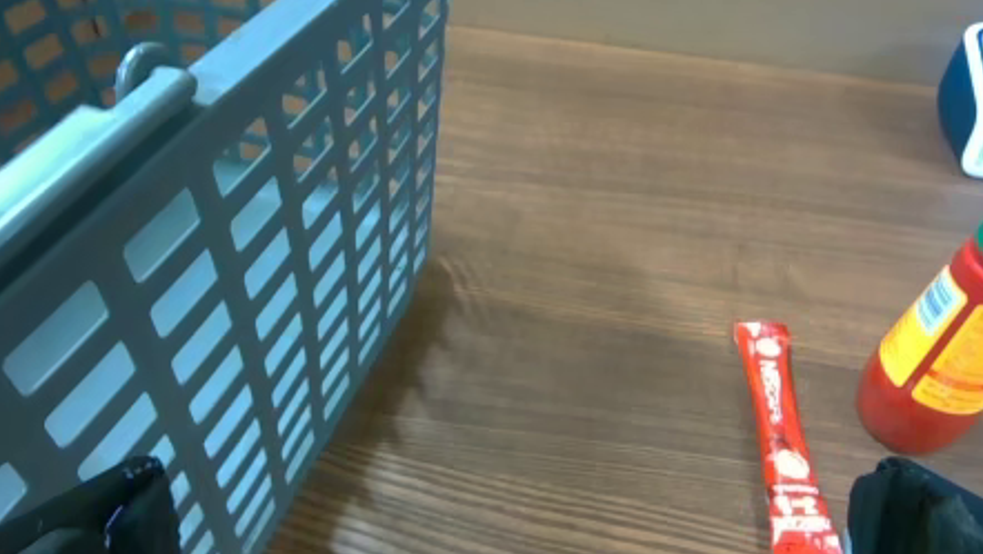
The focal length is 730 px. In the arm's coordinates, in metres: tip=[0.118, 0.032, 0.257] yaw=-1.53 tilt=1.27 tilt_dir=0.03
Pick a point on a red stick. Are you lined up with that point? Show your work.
Red stick: at (783, 439)
Where the gripper would land if it went straight down: below the picture
Gap right in the picture ≈ 0.156 m
Gap up in the picture ≈ 0.173 m
Picture right, in the arm's axes = (cos(yaw), sin(yaw)) = (cos(-1.53), sin(-1.53)) = (0.041, -0.999)
Picture up, in the arm's axes = (-sin(yaw), cos(yaw)) = (0.999, 0.041)
Move = gap right * picture right + gap up * picture up = 0.156 * (0.041, -0.999) + 0.173 * (0.999, 0.041) = (0.179, -0.149) m
New position = tip + move = (0.118, 0.032) + (0.179, -0.149) = (0.297, -0.117) m
Distance to move = sqrt(0.179^2 + (-0.149)^2) = 0.233 m
Lined up (within 0.02 m)? 0.233 >= 0.02, so no
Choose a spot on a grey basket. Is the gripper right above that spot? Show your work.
Grey basket: at (259, 172)
Where the gripper would land if it went straight down: below the picture
Gap right in the picture ≈ -0.079 m
Gap up in the picture ≈ 0.126 m
Picture right, in the arm's axes = (cos(yaw), sin(yaw)) = (cos(-1.53), sin(-1.53)) = (0.041, -0.999)
Picture up, in the arm's axes = (-sin(yaw), cos(yaw)) = (0.999, 0.041)
Move = gap right * picture right + gap up * picture up = -0.079 * (0.041, -0.999) + 0.126 * (0.999, 0.041) = (0.123, 0.084) m
New position = tip + move = (0.118, 0.032) + (0.123, 0.084) = (0.241, 0.116) m
Distance to move = sqrt(0.123^2 + 0.084^2) = 0.149 m
Lined up (within 0.02 m)? 0.149 >= 0.02, so no
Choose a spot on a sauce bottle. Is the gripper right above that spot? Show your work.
Sauce bottle: at (970, 328)
Where the gripper would land if it went straight down: below the picture
Gap right in the picture ≈ 0.222 m
Gap up in the picture ≈ 0.178 m
Picture right, in the arm's axes = (cos(yaw), sin(yaw)) = (cos(-1.53), sin(-1.53)) = (0.041, -0.999)
Picture up, in the arm's axes = (-sin(yaw), cos(yaw)) = (0.999, 0.041)
Move = gap right * picture right + gap up * picture up = 0.222 * (0.041, -0.999) + 0.178 * (0.999, 0.041) = (0.187, -0.214) m
New position = tip + move = (0.118, 0.032) + (0.187, -0.214) = (0.305, -0.182) m
Distance to move = sqrt(0.187^2 + (-0.214)^2) = 0.284 m
Lined up (within 0.02 m)? 0.284 >= 0.02, so no
